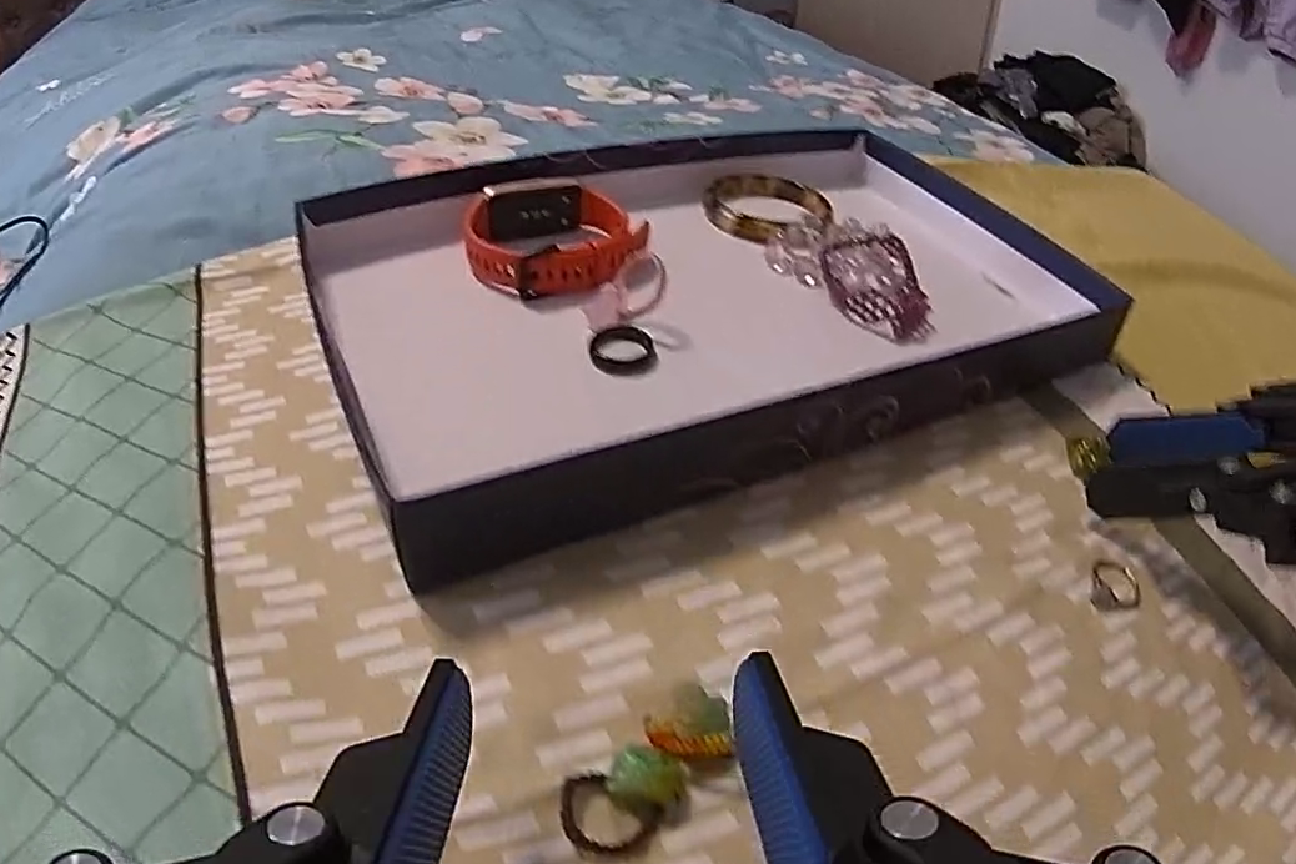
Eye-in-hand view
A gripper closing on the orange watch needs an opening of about 7.1 centimetres.
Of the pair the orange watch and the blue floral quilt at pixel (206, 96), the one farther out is the blue floral quilt.
